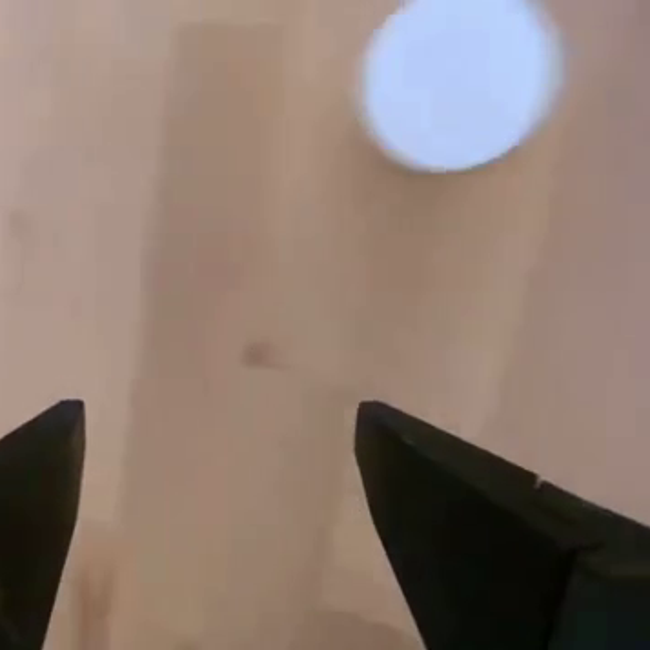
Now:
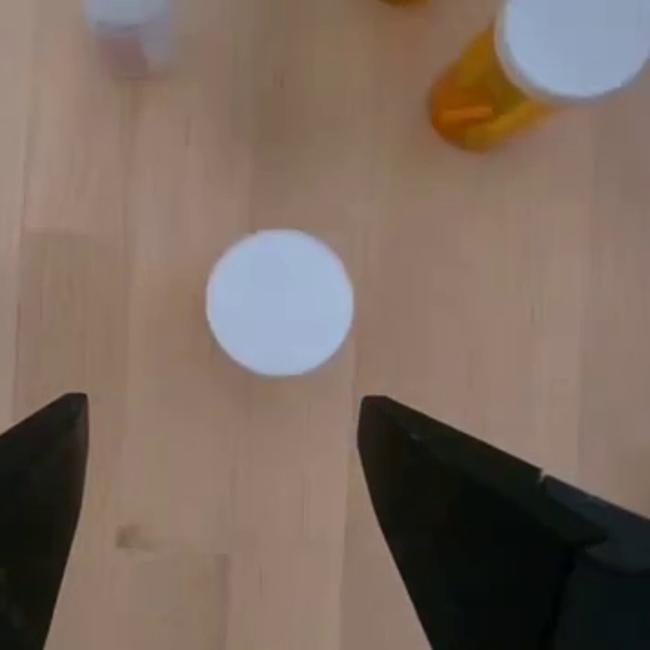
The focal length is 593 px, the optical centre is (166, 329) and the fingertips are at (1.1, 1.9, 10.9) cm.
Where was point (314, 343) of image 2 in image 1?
[489, 135]
